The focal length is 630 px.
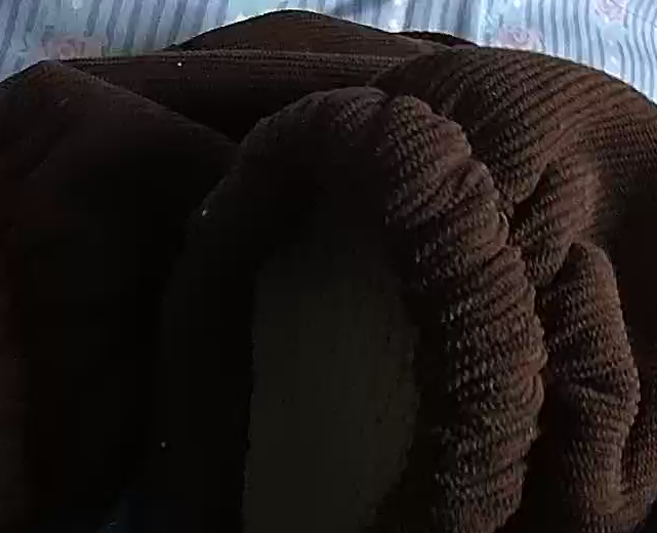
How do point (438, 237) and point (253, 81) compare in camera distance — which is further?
point (253, 81)

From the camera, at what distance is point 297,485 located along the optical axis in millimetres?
87

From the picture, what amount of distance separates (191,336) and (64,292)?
0.030 m

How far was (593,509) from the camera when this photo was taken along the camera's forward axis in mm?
83

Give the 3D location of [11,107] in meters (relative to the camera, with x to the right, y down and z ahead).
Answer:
(-0.065, -0.032, 0.113)

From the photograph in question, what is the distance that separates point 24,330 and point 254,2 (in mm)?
134

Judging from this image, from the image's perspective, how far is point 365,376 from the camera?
0.084 metres

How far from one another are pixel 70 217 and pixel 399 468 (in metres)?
0.072

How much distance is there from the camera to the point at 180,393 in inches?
3.74

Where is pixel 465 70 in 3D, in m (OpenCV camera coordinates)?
(0.020, -0.029, 0.087)

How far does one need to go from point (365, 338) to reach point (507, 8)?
19.6 cm

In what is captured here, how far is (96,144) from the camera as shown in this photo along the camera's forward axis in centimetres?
10.9

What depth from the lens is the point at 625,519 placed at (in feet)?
0.277

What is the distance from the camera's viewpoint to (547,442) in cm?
8.4

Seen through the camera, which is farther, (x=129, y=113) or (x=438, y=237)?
(x=129, y=113)

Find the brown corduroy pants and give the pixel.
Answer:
(400, 256)

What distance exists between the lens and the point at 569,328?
0.083 meters

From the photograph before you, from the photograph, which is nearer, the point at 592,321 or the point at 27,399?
the point at 592,321
